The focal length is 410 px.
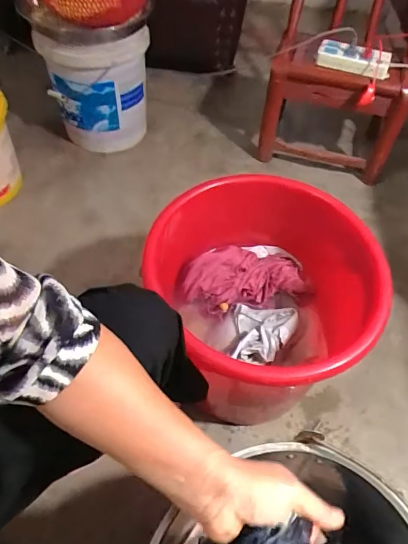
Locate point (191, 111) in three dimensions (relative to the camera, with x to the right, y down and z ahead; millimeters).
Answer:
(-44, -563, 1417)

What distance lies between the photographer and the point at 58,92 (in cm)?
107.3

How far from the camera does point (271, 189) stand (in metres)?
0.728

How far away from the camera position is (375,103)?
3.445 feet

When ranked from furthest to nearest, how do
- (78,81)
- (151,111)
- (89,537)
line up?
1. (151,111)
2. (78,81)
3. (89,537)

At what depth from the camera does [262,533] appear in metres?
0.351

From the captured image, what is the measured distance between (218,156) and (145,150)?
231mm

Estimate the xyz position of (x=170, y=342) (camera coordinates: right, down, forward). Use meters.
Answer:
(-0.035, 0.074, 0.450)

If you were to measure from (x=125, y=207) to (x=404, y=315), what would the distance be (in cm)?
75.7

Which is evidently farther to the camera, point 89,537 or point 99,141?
point 99,141

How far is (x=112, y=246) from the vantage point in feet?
3.548

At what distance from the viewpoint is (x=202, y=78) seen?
1.365 metres

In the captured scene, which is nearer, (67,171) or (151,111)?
(67,171)

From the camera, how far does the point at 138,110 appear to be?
115.8 centimetres

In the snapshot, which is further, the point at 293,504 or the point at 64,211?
the point at 64,211

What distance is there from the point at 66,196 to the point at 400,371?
93.4 cm

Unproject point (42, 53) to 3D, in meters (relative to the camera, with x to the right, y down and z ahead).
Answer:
(-0.398, -0.540, 1.006)

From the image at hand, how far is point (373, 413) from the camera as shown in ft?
2.759

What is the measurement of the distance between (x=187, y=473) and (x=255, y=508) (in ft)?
0.196

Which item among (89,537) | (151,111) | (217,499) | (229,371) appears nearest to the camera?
(217,499)

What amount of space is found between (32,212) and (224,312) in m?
0.672

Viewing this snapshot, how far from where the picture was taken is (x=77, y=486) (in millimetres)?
734

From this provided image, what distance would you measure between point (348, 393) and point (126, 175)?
84.3cm
